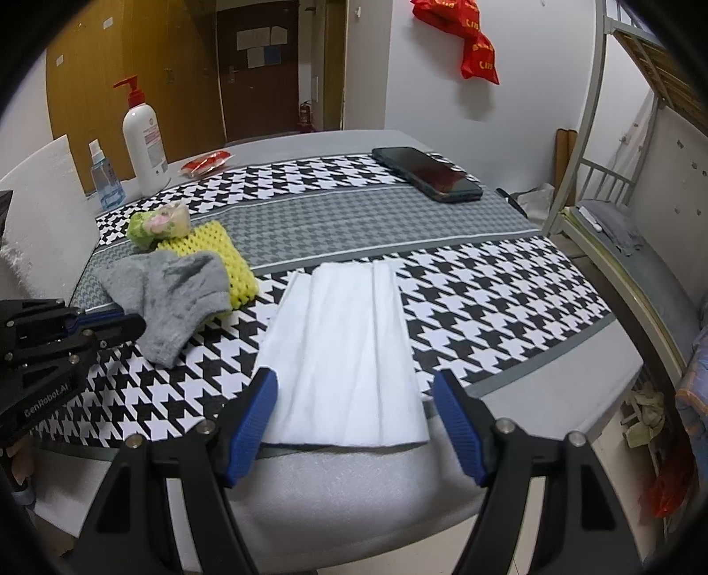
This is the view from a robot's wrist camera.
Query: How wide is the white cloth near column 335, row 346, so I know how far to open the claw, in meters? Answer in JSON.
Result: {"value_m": 0.085}
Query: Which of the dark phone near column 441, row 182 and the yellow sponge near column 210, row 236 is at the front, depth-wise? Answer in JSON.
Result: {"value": "yellow sponge"}
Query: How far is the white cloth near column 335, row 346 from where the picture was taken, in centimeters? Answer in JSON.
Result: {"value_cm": 14.5}
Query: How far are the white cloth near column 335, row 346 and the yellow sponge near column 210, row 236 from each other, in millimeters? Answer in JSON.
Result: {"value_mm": 153}
